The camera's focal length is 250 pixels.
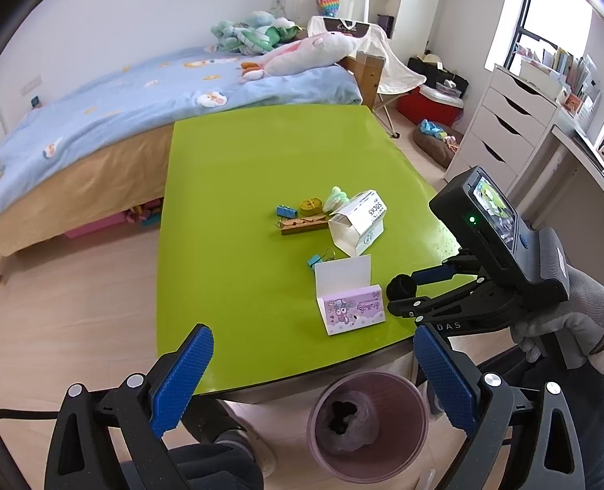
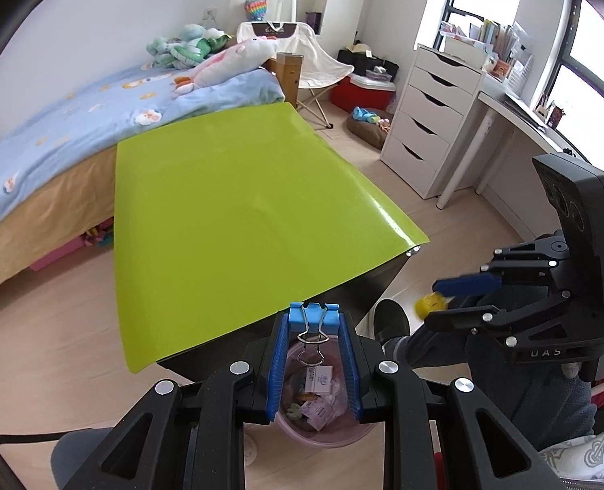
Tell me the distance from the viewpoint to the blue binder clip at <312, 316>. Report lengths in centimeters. 11.9 centimetres or so.
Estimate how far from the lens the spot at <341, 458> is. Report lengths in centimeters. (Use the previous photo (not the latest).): Its depth is about 38.2 centimetres.
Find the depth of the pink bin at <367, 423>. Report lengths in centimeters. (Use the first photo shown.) 45.5 centimetres or so.
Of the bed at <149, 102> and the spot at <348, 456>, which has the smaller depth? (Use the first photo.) It's the spot at <348, 456>.
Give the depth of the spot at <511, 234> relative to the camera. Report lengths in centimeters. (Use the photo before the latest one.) Depth: 12.1 centimetres.
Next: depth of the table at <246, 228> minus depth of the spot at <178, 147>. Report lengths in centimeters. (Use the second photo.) Approximately -12.6 centimetres.
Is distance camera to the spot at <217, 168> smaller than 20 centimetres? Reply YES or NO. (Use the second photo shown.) NO
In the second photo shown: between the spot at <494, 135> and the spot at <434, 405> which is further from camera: My answer is the spot at <494, 135>.
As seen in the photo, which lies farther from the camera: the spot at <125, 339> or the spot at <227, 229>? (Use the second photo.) the spot at <227, 229>
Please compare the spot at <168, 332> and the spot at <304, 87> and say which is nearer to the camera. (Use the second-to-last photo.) The spot at <168, 332>, I think.
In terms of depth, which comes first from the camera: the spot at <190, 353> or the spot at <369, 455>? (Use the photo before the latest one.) Closer: the spot at <190, 353>
